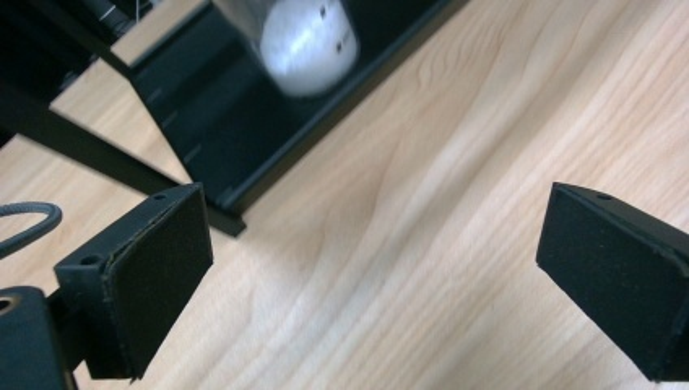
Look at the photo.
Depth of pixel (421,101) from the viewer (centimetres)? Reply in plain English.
About 24.2 cm.
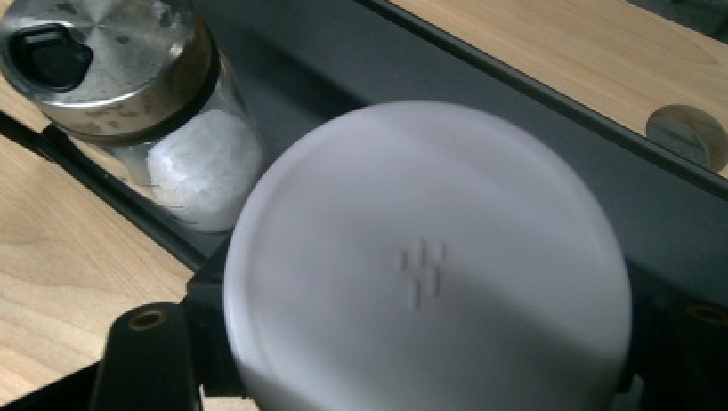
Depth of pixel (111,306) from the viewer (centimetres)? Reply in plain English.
About 20.0 cm.
